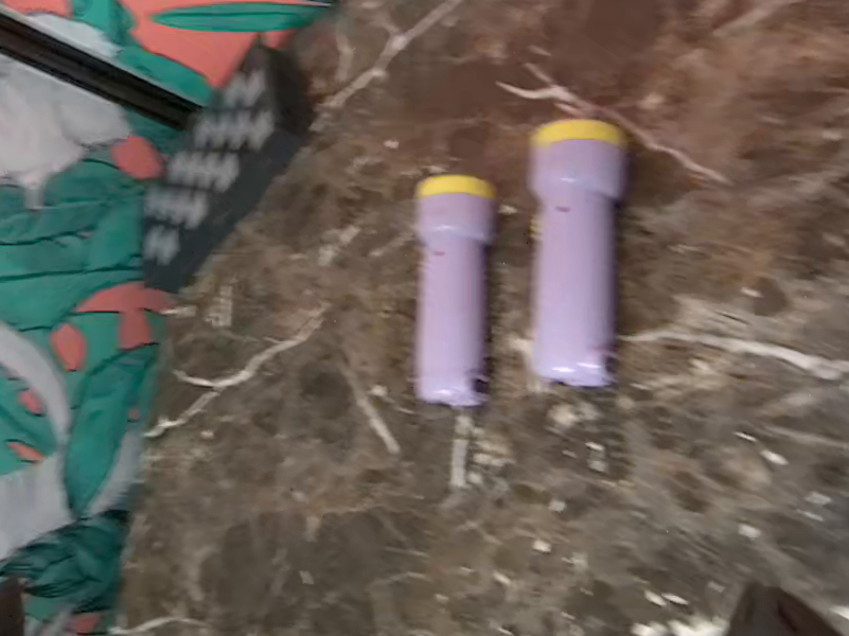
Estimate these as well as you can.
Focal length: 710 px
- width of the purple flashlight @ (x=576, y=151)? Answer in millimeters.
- 37 mm
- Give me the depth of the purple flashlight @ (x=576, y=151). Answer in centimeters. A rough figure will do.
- 35 cm
